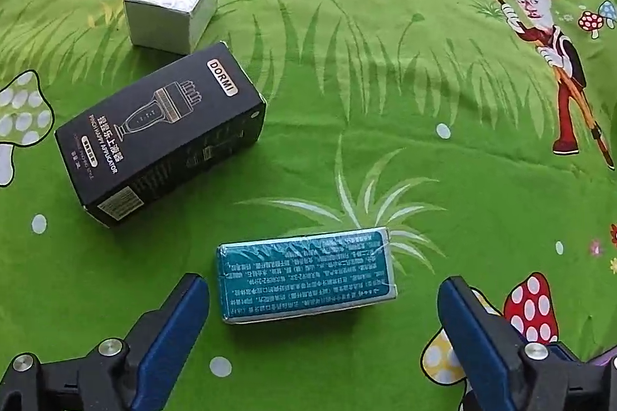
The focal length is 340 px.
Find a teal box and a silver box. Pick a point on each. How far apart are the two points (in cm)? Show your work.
Teal box: pixel (306, 273), depth ≈ 12.8 cm
Silver box: pixel (172, 3), depth ≈ 14.2 cm
Offset across the image ≈ 14.1 cm
Depth offset = 14.2 - 12.8 = 1.4 cm
Straight-line distance = √(offset across the image² + depth offset²) = √(14.1² + 1.4²) = 14.2 cm
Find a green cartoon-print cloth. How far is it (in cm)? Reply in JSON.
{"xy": [384, 89], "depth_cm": 19.9}
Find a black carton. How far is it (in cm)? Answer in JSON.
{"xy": [161, 134], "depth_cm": 11.8}
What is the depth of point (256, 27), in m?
0.190
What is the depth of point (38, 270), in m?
0.120
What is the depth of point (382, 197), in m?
0.177
